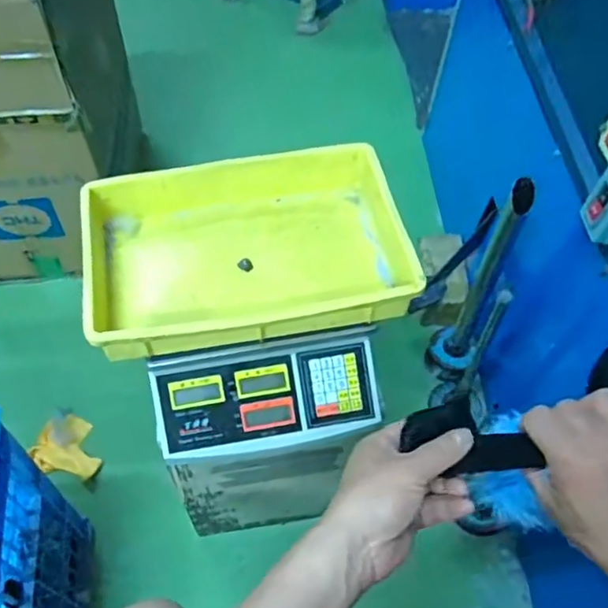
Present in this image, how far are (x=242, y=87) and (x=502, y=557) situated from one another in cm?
171.5

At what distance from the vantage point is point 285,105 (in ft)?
6.961

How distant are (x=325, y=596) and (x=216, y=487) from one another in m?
0.499

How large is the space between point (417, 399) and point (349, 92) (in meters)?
1.260

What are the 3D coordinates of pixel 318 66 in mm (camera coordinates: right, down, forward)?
(39, -765, 2082)

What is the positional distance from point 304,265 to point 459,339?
571mm

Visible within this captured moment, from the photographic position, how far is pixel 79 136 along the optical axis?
1051mm

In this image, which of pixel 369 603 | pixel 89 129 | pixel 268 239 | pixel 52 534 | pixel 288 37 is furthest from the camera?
pixel 288 37

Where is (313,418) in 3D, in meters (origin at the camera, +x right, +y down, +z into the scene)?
(0.010, 0.140, 0.673)

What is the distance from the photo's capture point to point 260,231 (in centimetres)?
73.0

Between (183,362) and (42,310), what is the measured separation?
30.75 inches

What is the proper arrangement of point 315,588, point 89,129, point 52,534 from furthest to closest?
point 89,129, point 52,534, point 315,588

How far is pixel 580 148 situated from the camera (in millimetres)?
875

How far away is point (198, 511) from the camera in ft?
2.912

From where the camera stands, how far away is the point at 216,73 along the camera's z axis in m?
2.093

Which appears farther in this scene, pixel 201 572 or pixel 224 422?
pixel 201 572

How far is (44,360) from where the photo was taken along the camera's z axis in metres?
1.258

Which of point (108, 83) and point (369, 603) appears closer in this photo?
point (369, 603)

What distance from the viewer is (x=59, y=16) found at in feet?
3.155

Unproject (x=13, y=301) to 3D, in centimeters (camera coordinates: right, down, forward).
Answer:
(-66.7, 0.1, 129.8)

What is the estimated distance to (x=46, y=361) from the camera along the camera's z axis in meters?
1.254

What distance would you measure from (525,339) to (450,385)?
17.9 cm
